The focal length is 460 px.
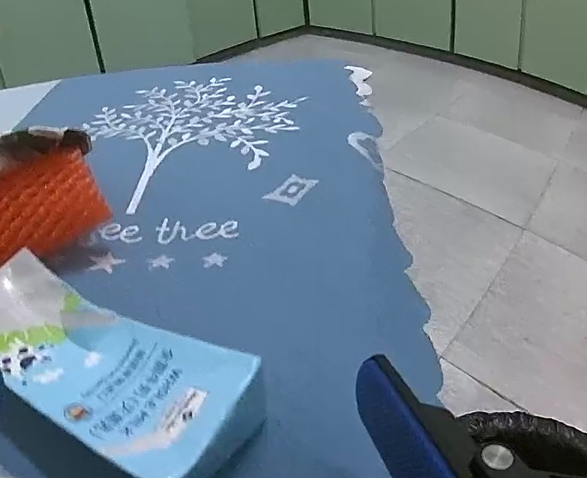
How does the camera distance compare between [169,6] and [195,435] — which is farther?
[169,6]

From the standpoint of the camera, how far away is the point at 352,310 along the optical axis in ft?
0.63

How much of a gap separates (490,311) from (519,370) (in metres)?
0.15

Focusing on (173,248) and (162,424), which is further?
(173,248)

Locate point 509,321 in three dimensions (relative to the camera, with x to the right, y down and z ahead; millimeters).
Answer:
(445, 160, 848)

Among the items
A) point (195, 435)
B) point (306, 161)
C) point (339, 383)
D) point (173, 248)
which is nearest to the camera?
point (195, 435)

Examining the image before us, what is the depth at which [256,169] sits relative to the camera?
287 millimetres

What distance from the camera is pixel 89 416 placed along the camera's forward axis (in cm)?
11.7

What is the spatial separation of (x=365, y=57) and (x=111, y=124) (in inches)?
79.76

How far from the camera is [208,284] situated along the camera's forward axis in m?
0.21

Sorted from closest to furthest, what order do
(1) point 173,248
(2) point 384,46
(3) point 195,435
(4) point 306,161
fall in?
(3) point 195,435 → (1) point 173,248 → (4) point 306,161 → (2) point 384,46

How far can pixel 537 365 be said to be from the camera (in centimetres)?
75.9

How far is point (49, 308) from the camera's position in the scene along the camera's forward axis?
0.15 meters

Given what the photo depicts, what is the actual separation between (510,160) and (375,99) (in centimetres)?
60.5

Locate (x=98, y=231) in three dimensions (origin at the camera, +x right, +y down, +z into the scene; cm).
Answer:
(-10.9, -0.4, 24.1)

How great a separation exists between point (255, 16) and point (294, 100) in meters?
2.13

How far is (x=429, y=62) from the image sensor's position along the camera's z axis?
82.15 inches

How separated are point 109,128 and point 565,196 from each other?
127.7 centimetres

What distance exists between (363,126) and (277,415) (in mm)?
213

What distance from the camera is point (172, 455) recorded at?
0.11 m

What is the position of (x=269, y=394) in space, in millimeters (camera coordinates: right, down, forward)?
(-7, 55, 158)

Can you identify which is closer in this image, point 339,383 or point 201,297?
point 339,383

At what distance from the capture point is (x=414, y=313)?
0.20m
